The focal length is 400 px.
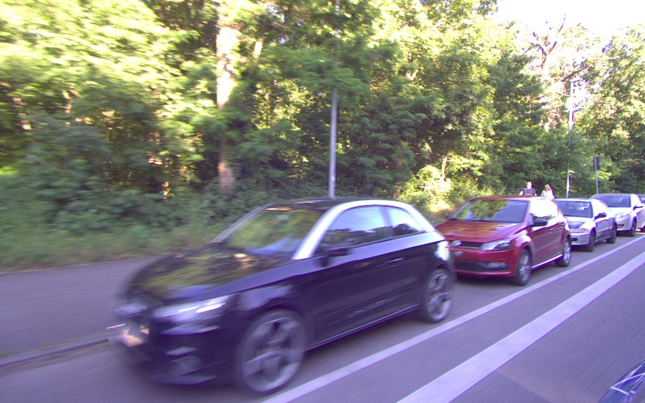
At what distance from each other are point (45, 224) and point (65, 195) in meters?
0.64

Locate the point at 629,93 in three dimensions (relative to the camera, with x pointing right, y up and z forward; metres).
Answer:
(32.48, 11.06, 44.28)

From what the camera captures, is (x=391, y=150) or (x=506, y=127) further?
(x=506, y=127)

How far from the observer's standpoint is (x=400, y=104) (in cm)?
1514

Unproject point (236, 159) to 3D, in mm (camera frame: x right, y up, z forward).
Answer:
(-2287, 1069, 10519)

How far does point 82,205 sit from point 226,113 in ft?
12.7

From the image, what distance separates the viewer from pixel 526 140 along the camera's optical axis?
2558 centimetres

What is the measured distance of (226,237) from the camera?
4057 mm

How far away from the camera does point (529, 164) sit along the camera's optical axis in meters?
24.6

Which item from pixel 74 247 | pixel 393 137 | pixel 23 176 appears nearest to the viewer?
pixel 74 247

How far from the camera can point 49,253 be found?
6.38 meters

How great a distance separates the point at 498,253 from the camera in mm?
6453

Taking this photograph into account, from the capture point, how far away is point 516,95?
26482mm

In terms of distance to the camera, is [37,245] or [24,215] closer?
[37,245]

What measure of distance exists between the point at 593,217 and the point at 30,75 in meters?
13.9

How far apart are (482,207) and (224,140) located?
6440 mm

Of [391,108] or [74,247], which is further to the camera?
[391,108]

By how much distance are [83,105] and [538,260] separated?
9.45 metres

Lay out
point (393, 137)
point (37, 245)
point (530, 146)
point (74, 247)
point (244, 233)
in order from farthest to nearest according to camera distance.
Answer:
point (530, 146)
point (393, 137)
point (74, 247)
point (37, 245)
point (244, 233)

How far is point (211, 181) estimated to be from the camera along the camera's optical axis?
36.0 feet

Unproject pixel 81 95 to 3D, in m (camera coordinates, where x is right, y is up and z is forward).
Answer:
(-5.53, 2.34, 8.86)

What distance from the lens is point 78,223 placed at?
726 cm

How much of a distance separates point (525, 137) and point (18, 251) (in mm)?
26928
